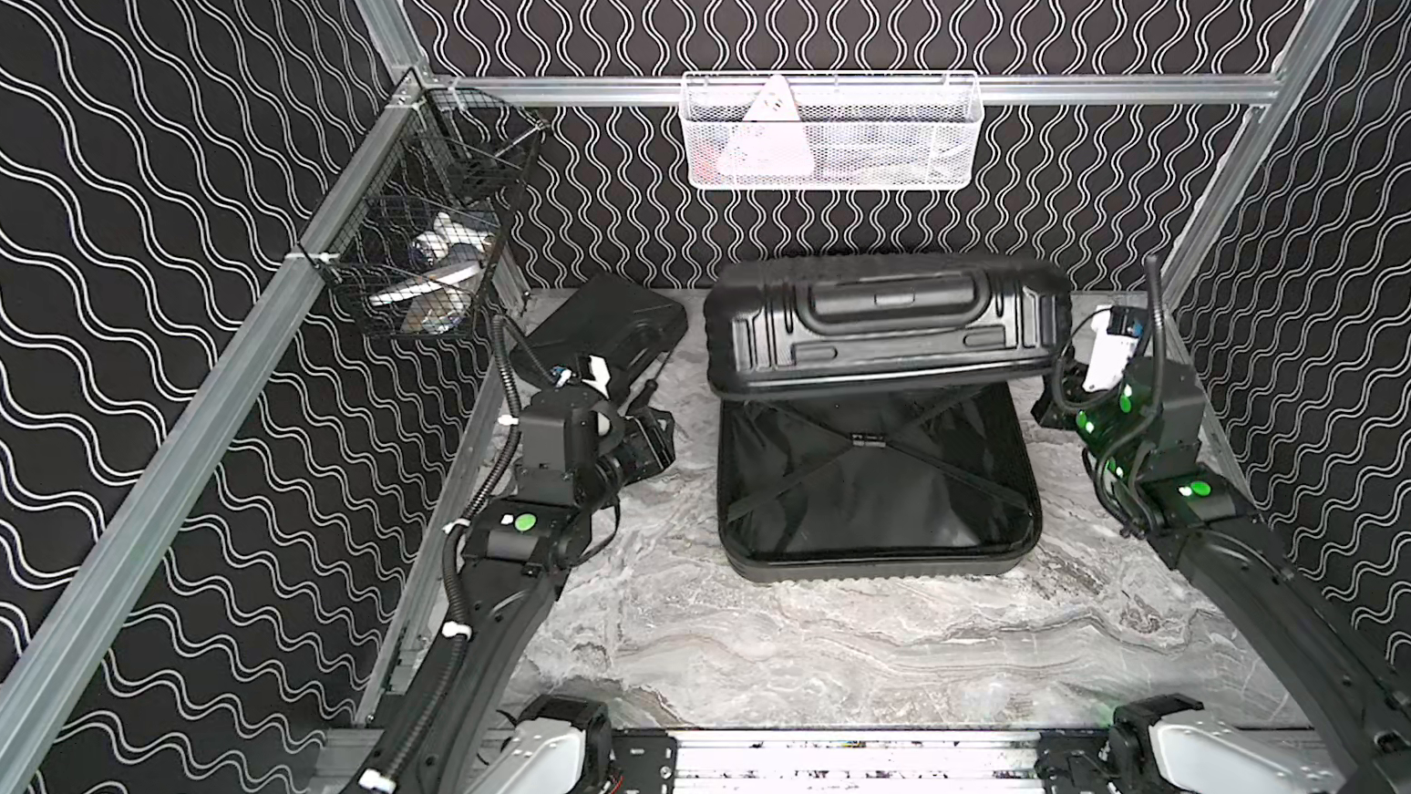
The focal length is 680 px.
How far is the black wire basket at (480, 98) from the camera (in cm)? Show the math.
Physical size ≈ 19.0 cm
Opposite edges: (411, 71), (549, 125)
Size in pixels = √((549 − 411)² + (125 − 71)²) = 148 px
Distance from the camera = focal length × physical size ÷ size in pixels = 680 × 19.0 ÷ 148 = 87.3 cm
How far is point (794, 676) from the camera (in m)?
0.824
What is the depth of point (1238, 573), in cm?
51.1
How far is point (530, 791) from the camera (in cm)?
55.9
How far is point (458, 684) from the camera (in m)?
0.449
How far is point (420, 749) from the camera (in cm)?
42.0
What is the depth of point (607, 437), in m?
0.659
